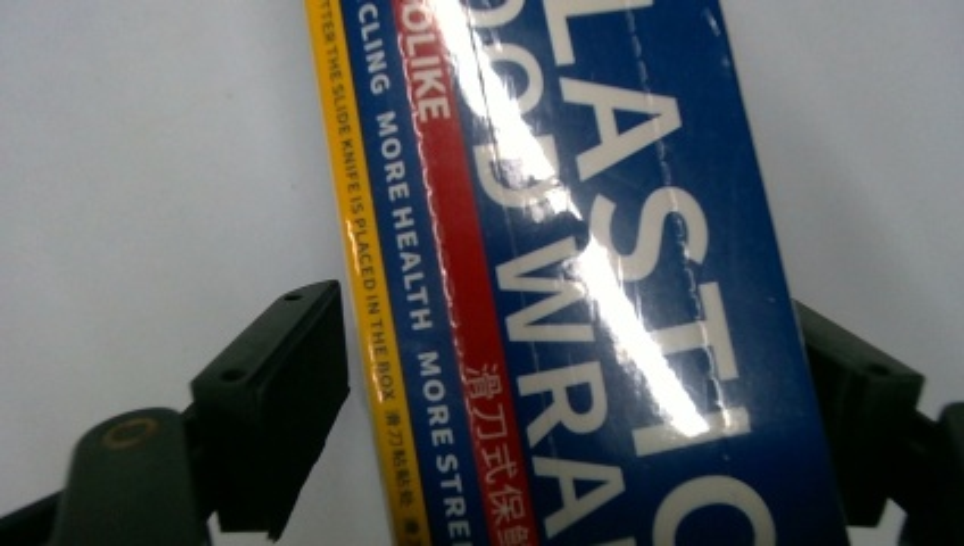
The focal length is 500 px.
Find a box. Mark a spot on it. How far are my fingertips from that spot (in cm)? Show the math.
Where the fingertips would meet: pixel (520, 301), depth: about 11.2 cm
Box: pixel (594, 408), depth: about 5.3 cm
Forward = object depth - fingertip depth = 5.3 - 11.2 = -5.9 cm
Right of the fingertips: about 0.3 cm
Down from the fingertips: about 0.8 cm
Straight-line distance = sqrt(forward^2 + right^2 + down^2) = sqrt((-5.9)^2 + 0.3^2 + 0.8^2) = 6.0 cm
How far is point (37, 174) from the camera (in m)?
0.118
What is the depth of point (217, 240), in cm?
11.5
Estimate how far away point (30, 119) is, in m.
0.118
